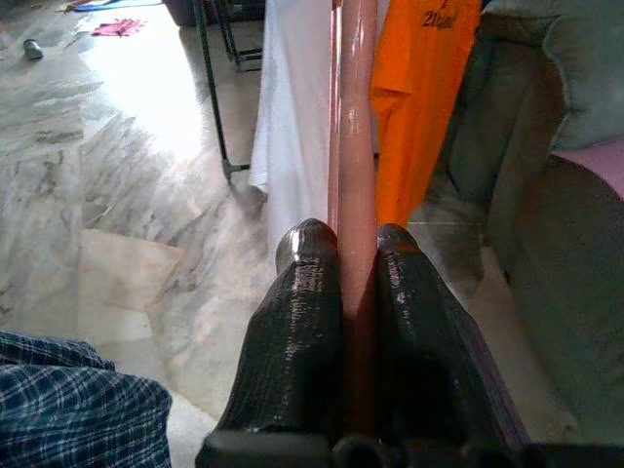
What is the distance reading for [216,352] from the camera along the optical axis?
0.805m

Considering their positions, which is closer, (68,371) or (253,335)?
(253,335)

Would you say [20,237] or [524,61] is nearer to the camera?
[524,61]

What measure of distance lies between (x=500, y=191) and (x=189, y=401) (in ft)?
2.478

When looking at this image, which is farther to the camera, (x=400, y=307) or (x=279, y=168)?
(x=279, y=168)

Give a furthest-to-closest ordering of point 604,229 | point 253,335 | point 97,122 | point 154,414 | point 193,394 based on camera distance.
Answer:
1. point 97,122
2. point 193,394
3. point 604,229
4. point 154,414
5. point 253,335

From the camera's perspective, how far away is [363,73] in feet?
0.317

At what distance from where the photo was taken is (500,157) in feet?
2.842

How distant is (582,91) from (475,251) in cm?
45.8

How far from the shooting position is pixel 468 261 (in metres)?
0.932

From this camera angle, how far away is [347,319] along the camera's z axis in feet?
0.235

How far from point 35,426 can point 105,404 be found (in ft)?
0.189

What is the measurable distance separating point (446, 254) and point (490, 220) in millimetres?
126

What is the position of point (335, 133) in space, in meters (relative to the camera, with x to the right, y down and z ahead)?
(0.006, -0.024, 0.098)

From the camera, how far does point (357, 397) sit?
0.067m

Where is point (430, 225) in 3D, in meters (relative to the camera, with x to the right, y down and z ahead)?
(0.296, -0.011, 1.005)

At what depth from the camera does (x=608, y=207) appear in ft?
1.755

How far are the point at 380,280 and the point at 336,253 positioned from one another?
0.010 m

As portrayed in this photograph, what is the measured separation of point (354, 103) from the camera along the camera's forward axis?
0.314 feet

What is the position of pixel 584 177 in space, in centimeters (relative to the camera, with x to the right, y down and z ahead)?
(39.2, -7.6, 57.4)

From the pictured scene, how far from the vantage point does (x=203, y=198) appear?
3.587 feet

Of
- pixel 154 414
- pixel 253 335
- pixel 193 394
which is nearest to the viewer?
pixel 253 335
